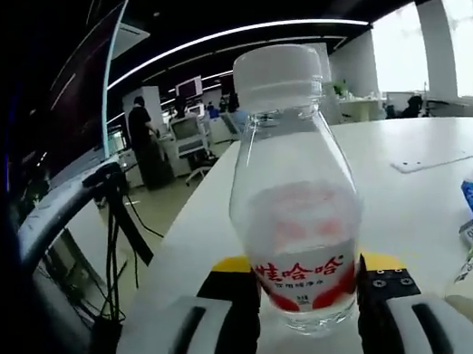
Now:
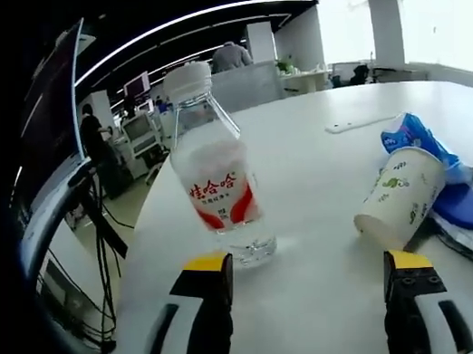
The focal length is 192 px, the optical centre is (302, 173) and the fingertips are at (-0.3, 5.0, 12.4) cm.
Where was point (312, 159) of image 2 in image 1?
[381, 203]
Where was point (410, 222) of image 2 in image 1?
out of view
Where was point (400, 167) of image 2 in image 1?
out of view
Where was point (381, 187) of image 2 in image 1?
out of view
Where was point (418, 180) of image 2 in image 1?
out of view
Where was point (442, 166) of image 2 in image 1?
out of view
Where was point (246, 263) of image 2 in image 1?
[308, 331]
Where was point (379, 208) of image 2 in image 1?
out of view
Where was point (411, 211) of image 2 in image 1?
out of view
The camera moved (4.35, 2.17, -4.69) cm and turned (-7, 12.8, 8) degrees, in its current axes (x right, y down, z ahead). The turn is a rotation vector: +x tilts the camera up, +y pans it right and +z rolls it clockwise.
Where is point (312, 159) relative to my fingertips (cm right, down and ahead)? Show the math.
Match in image 1: (381, 203)
Lens distortion: too large to triangulate
Depth by eye ≈ 33.6 cm
Right of the camera = (x - centre x) × depth / focal length = (312 - 302) × 33.6 / 192 = 1.8 cm
Down from the camera = (y - centre y) × depth / focal length = (159 - 173) × 33.6 / 192 = -2.5 cm
Offset = (right, down, depth) - fingertips = (1.8, -2.5, 33.6) - (-0.3, 5.0, 12.4) = (2.1, -7.5, 21.2) cm
Is that point where the fingertips would close? no
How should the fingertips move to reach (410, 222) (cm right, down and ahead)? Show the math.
Match in image 1: out of view, so can't triangulate
Depth by eye ≈ 13.0 cm
Right of the camera ≈ 8.5 cm
Down from the camera ≈ 3.8 cm
Offset = (right, down, depth) - fingertips = (8.5, 3.8, 13.0) - (-0.3, 5.0, 12.4) = (8.8, -1.2, 0.6) cm
Is that point where the fingertips would close? no
